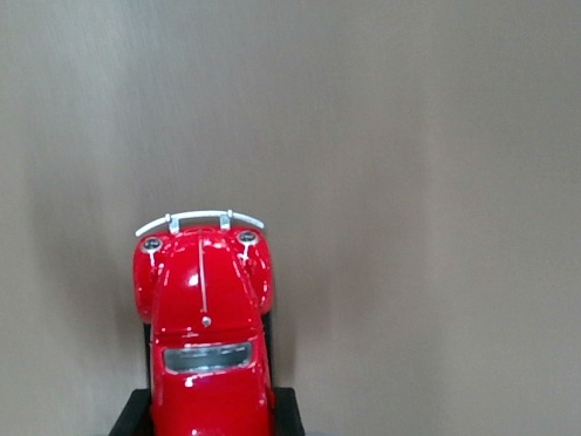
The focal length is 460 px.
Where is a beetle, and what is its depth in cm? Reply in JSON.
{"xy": [200, 274], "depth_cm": 14.3}
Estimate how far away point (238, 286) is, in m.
0.14
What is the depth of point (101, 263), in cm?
16.5
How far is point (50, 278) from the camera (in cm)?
16.4
